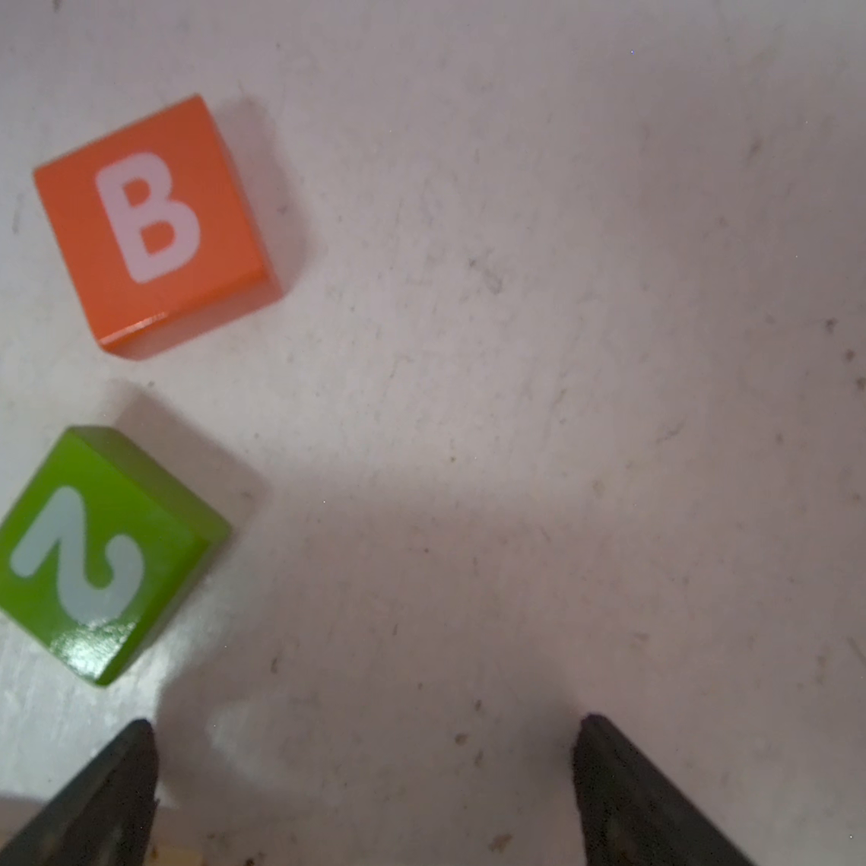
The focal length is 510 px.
(1) teleop check: sideways distance from claw to the block at pixel <103, 543>?
(A) 4.6 centimetres to the left (B) 4.6 centimetres to the right
Solution: A
(2) As the gripper's camera sees it, which way, up or down, to aim at the block at pixel <103, 543>?
(A) up (B) down
Solution: A
(3) What's the depth to the block at pixel <103, 543>?
(A) 4.1 centimetres (B) 2.0 centimetres (C) 8.6 centimetres (D) 0.9 centimetres
Solution: C
